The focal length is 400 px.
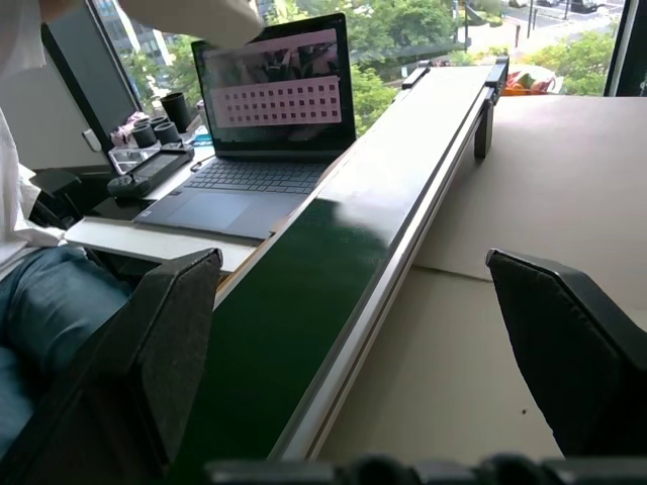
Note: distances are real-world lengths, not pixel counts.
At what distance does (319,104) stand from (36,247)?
1.831ft

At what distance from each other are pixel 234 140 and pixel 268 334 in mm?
619

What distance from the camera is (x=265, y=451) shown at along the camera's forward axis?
6.13 inches

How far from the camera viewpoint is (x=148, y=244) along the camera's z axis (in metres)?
0.618

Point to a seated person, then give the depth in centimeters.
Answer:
[39,314], 62.2 centimeters

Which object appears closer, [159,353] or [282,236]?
[159,353]

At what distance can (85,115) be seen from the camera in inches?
38.62

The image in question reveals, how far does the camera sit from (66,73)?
3.053 feet

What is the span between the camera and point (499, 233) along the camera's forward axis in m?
0.340

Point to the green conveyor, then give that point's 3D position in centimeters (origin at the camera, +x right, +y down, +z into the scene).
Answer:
(324, 273), at (0.0, 1.7, 23.5)

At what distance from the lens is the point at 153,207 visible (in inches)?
27.08

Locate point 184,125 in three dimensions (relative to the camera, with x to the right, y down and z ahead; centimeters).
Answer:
(-37.2, -31.7, 106.4)

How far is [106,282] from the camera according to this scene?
65.1 cm

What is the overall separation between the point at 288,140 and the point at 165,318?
2.195 ft

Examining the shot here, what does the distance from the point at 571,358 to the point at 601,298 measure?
12mm

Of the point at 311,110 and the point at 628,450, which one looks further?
the point at 311,110

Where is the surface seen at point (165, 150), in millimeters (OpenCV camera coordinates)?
(-328, -195, 822)

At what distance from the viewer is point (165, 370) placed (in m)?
0.068

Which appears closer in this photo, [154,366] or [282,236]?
[154,366]
